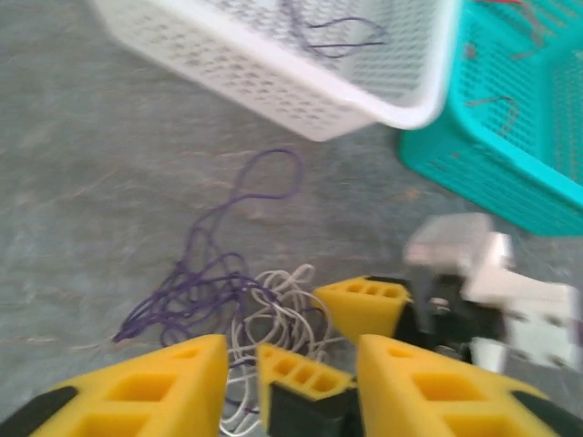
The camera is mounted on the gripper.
Q1. How far is point (x=46, y=232) from me, looking through this camera? Measure in meters.
A1. Approx. 0.220m.

Q2. How far is point (x=369, y=137) from me, looking through this camera? Measure in meters.
A2. Approx. 0.341m.

Q3. How far is point (x=195, y=401) from me, looking through this camera? Measure in meters.
A3. Approx. 0.067m.

Q4. How far is point (x=405, y=121) from me, looking through this camera? Measure in meters.
A4. Approx. 0.215m.

Q5. How far is point (x=100, y=165) from me, looking through this camera? Measure in meters.
A5. Approx. 0.244m.

